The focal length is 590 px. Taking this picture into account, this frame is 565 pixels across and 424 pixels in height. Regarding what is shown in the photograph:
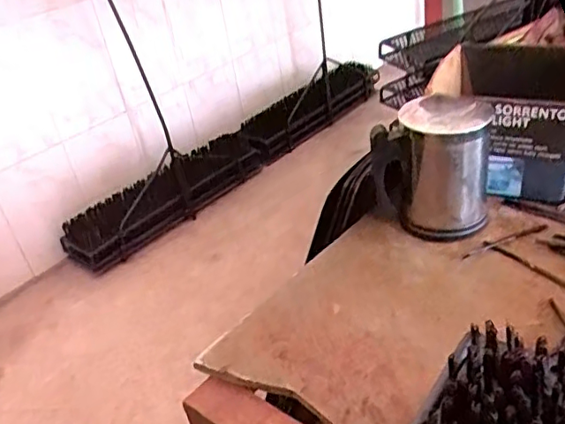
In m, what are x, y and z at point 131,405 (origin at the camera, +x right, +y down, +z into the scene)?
(-0.293, 0.376, 1.145)

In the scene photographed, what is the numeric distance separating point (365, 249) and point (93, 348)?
891mm

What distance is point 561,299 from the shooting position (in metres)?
0.466

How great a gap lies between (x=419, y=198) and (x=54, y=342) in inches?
40.13

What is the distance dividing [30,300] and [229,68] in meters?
0.878

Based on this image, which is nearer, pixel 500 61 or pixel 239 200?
pixel 500 61

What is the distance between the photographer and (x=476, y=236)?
0.549 m

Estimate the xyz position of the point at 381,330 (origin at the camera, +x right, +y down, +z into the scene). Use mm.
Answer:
(79, 95, 469)

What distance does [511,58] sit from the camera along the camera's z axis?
0.629 metres

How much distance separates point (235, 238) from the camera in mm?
1607

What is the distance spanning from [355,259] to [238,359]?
148 millimetres

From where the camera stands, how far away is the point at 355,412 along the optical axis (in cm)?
40.8

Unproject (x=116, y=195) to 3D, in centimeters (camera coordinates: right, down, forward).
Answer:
(-44.2, -4.3, 156.1)

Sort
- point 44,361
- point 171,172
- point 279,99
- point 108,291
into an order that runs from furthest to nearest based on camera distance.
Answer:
point 279,99, point 171,172, point 108,291, point 44,361

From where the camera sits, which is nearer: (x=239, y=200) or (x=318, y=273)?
(x=318, y=273)

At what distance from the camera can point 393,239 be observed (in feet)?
1.852

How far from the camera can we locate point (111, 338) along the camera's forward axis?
1.264 meters

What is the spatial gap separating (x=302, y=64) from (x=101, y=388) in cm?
121.2

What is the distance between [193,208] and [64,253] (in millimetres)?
365

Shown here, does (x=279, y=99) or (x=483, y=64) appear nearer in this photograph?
(x=483, y=64)

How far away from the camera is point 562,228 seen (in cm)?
54.6

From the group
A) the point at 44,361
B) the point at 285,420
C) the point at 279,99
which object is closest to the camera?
the point at 285,420

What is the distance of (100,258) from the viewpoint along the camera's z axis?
149.2 centimetres
